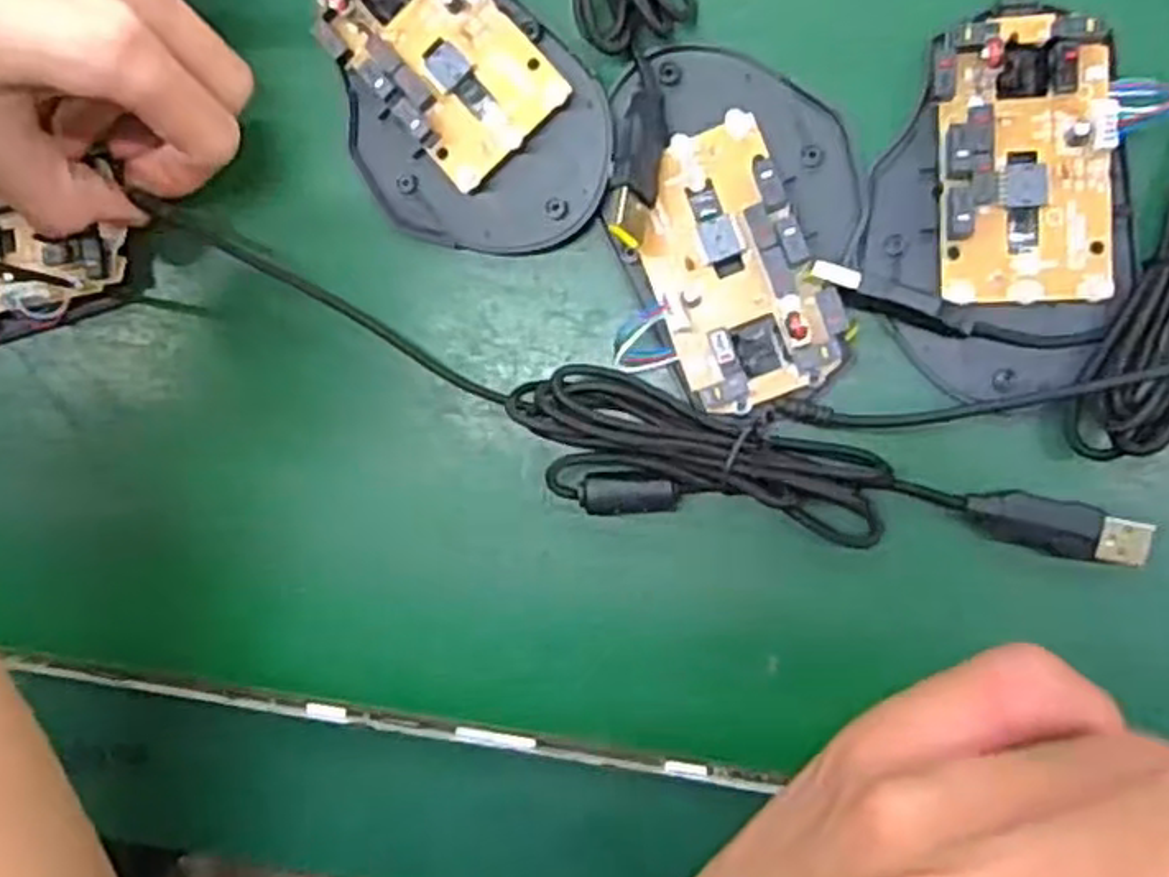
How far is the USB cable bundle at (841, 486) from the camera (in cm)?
28.5
